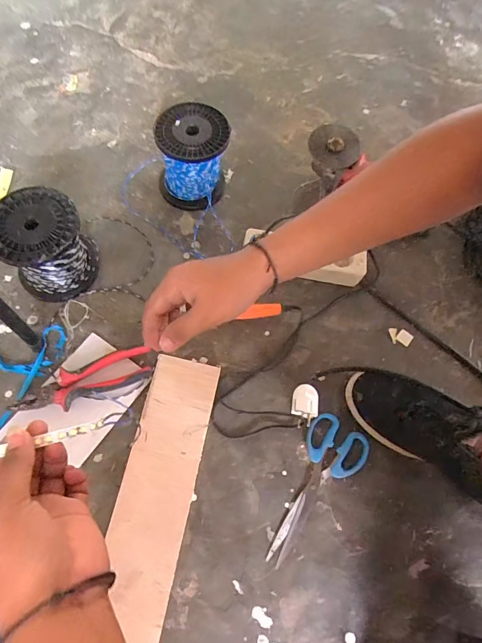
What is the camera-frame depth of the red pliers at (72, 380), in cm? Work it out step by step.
Edges: (11, 410), (151, 367)
Physical size across the line of sight ≈ 21.1 cm
Size in pixels = √((151 - 11)² + (410 - 367)²) = 146 px
Focal length ≈ 380 px
Depth = focal length × physical size / size in pixels = 380 × 21.1 / 146 = 54.9 cm
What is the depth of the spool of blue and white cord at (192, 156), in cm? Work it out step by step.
Edges: (192, 101), (192, 211)
Physical size across the line of sight ≈ 18.8 cm
Size in pixels = 211 - 101 = 110 px
Depth = focal length × physical size / size in pixels = 380 × 18.8 / 110 = 64.9 cm
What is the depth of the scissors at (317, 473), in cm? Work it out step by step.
Edges: (329, 413), (277, 568)
Physical size across the line of sight ≈ 21.9 cm
Size in pixels = √((329 - 277)² + (568 - 413)²) = 163 px
Depth = focal length × physical size / size in pixels = 380 × 21.9 / 163 = 51.1 cm
